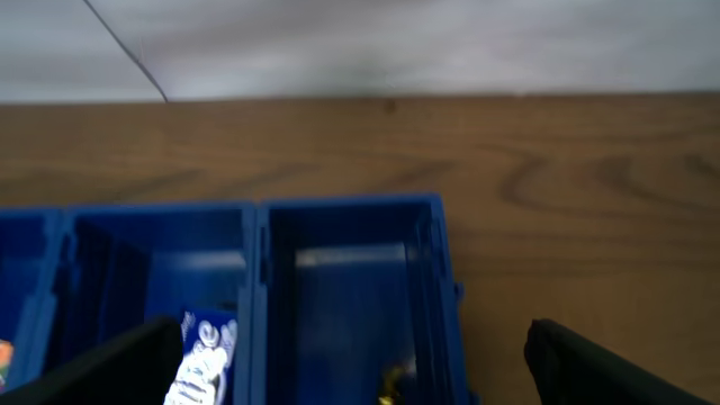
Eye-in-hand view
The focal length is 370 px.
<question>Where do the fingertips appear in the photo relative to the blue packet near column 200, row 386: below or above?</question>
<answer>above</answer>
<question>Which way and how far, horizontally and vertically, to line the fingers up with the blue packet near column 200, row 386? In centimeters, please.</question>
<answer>left: 8.1, down: 9.5</answer>
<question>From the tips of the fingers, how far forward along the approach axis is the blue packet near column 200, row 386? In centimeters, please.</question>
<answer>4.5</answer>
